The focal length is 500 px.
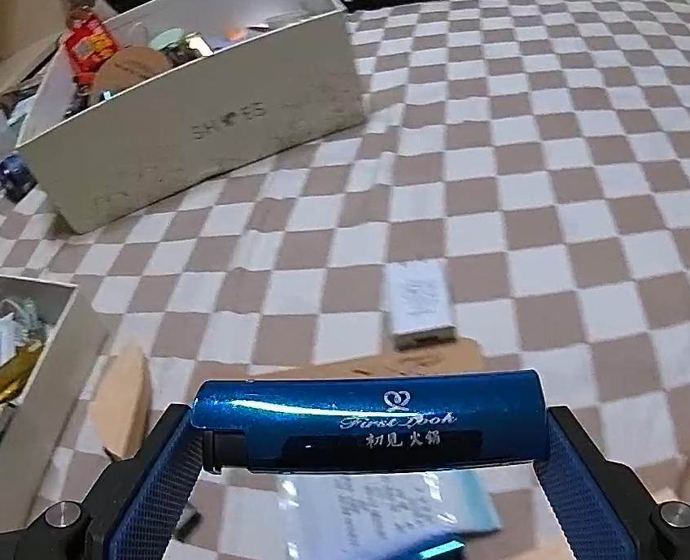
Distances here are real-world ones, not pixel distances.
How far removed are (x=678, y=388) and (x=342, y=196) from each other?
0.269 m

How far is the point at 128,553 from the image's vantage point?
0.221 feet

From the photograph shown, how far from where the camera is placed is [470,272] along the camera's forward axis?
11.97 inches

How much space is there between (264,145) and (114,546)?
1.337ft

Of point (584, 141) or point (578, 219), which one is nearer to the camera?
point (578, 219)

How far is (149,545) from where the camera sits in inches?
2.98

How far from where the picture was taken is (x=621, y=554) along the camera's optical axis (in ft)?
0.200

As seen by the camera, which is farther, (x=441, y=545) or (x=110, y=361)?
(x=110, y=361)

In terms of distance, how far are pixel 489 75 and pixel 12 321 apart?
46.7 cm

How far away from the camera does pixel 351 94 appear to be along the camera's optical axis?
1.395 feet

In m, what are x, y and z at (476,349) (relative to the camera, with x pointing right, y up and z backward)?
(0.070, -0.037, -0.260)

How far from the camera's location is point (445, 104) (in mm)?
430

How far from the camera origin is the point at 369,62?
20.23 inches

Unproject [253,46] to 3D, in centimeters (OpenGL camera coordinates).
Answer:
(-7.4, 18.5, -36.5)

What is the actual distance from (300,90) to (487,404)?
0.366m

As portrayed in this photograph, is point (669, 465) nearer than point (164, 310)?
Yes

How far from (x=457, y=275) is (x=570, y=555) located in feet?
0.590

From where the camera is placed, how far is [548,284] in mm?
283

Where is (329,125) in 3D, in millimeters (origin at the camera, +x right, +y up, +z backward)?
(-15, 140, -442)

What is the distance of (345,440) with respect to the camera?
100 mm

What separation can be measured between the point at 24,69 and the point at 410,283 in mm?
880

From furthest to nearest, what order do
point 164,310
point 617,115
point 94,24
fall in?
point 94,24 > point 617,115 > point 164,310

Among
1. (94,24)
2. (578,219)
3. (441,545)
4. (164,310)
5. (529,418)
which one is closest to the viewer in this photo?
(529,418)
